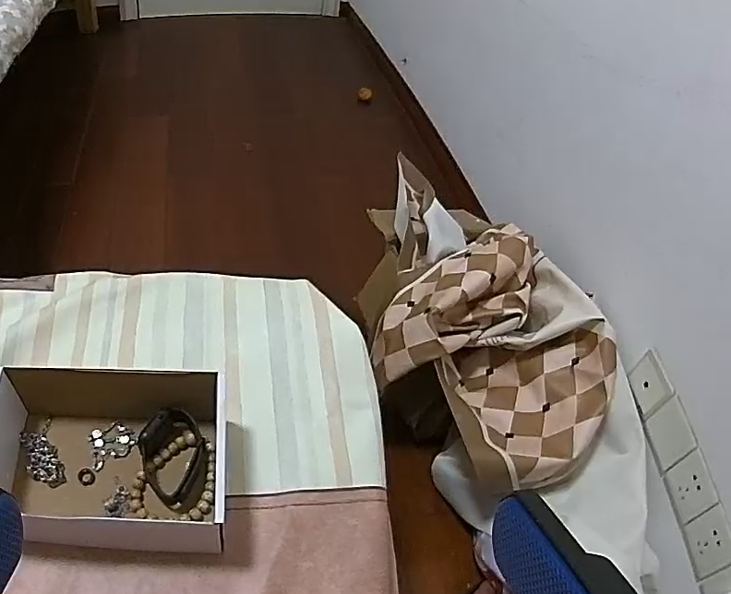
Camera distance of pixel (517, 163) in inches? Digits only.
Answer: 46.5
Is pixel (572, 192) more distant from the camera than 60 inches? True or false?
Answer: False.
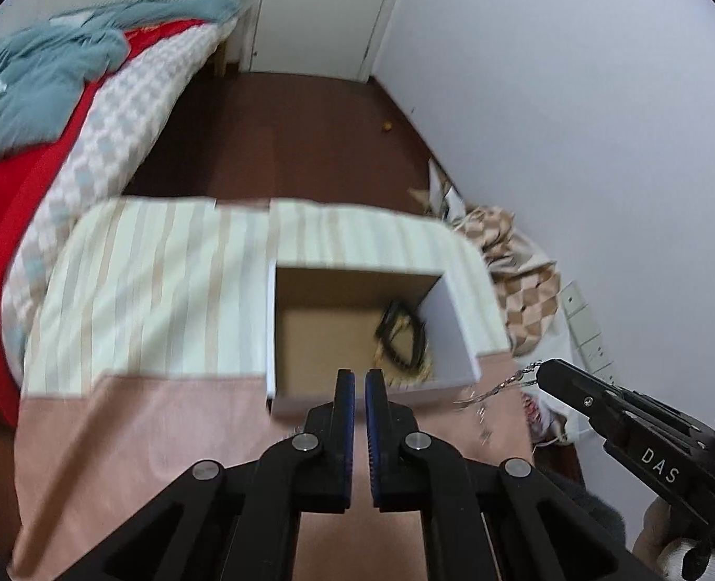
Camera distance of pixel (244, 340) in inches? Digits only.
Answer: 11.8
Is pixel (342, 70) more distant from the camera than 100 inches? True or false?
Answer: False.
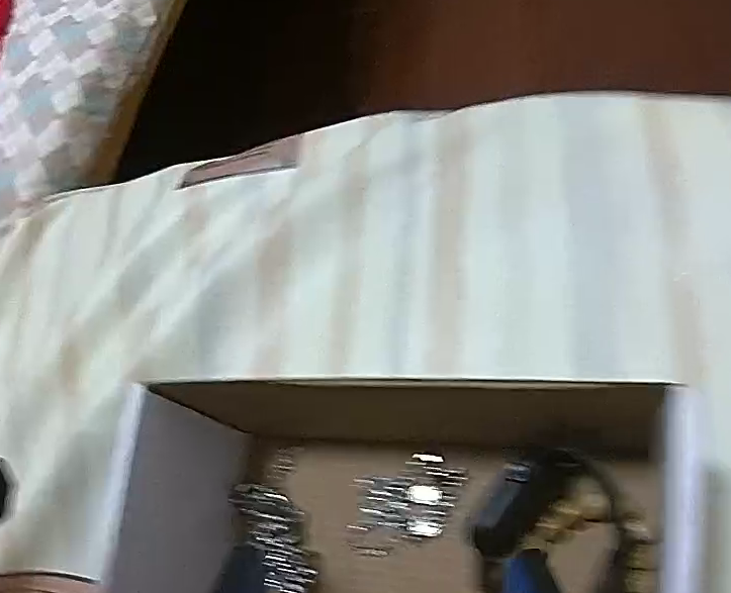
Camera distance of pixel (495, 215) in inches? Digits only.
Answer: 10.4
Is pixel (726, 246) more distant from the camera than 6 inches? True or false?
Answer: True.
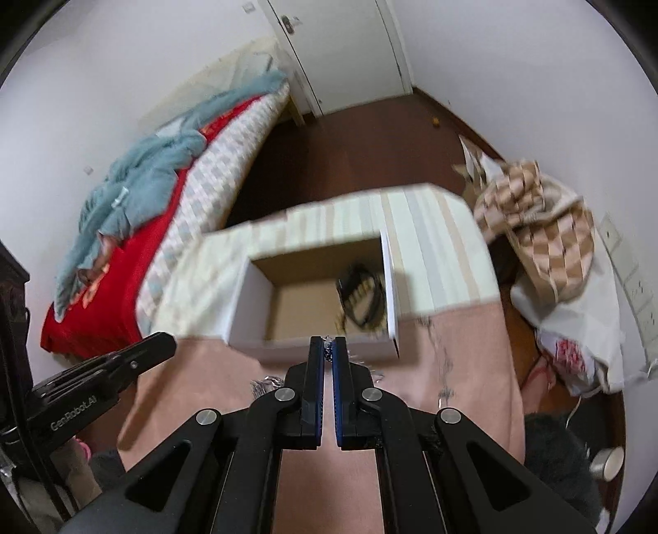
Camera distance of pixel (486, 390) in inches? Digits only.
Answer: 8.0
Is pixel (251, 105) more distant from the camera than 20 inches? True or false?
Answer: True.
